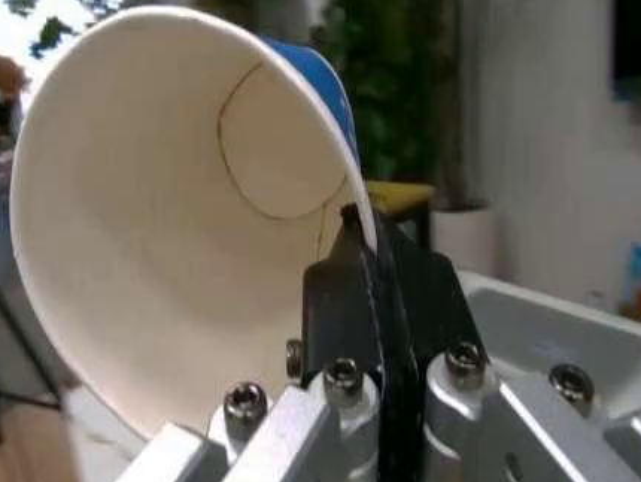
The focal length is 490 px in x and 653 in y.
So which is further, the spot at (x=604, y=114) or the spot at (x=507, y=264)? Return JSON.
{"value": "spot at (x=507, y=264)"}

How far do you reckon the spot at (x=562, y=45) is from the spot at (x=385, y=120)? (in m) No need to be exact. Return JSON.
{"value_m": 0.9}

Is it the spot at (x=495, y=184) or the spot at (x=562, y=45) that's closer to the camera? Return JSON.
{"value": "spot at (x=562, y=45)"}

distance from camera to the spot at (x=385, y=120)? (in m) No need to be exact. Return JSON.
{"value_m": 2.7}

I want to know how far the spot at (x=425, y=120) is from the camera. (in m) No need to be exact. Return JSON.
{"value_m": 2.8}

